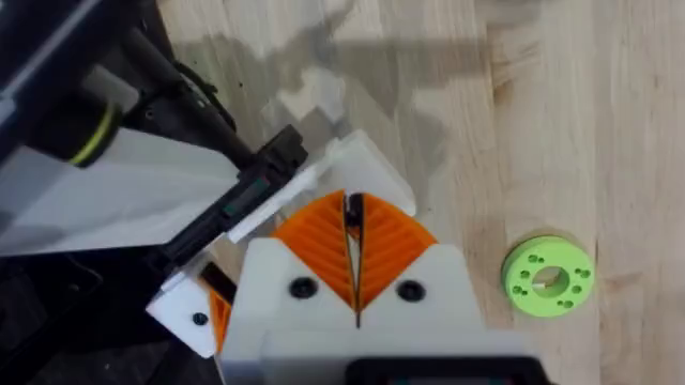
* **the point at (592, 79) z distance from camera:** 0.36 m.
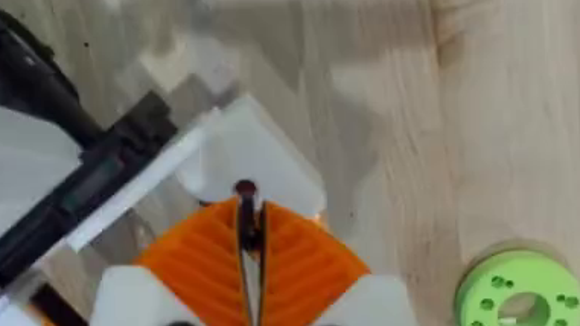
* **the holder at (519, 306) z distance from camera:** 0.44 m.
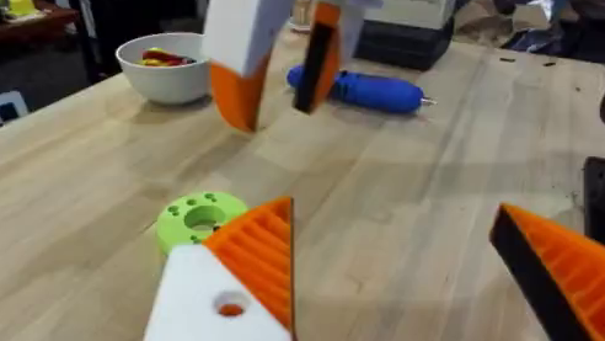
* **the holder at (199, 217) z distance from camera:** 0.43 m.
